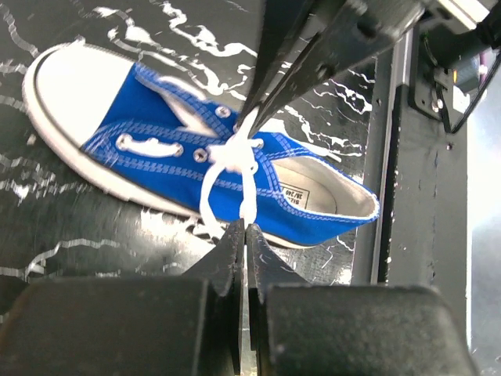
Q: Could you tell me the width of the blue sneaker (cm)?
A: 8.5
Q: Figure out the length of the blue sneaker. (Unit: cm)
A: 24.1
